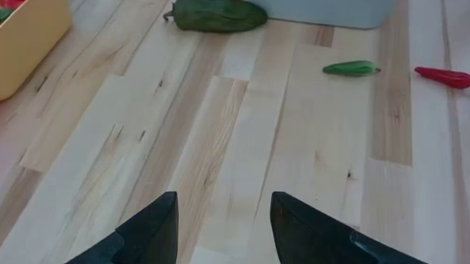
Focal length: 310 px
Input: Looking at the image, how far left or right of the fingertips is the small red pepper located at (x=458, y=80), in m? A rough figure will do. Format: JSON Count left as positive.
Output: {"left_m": -0.27}
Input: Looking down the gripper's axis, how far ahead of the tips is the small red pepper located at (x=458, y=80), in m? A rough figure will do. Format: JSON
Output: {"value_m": 0.24}
